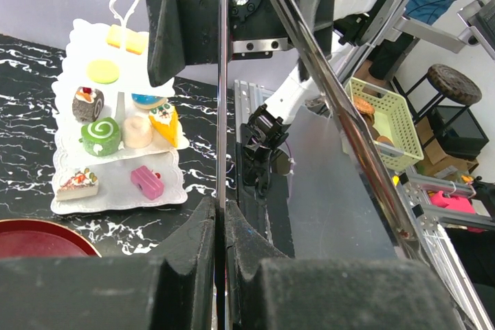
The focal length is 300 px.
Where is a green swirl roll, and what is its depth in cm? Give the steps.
Pixel: (100, 132)
Edge pixels: (83, 144), (119, 132)
Apparent size = √((119 - 83)² + (144 - 132)²) = 38 px
True size ≈ 5.7 cm
Depth = focal length · true size / apparent size = 300 · 5.7 / 38 = 45.0 cm
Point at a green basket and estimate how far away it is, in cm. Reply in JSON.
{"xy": [393, 123], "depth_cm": 97.3}
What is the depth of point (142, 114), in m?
0.524
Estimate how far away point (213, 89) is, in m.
0.871
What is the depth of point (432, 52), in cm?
247.8
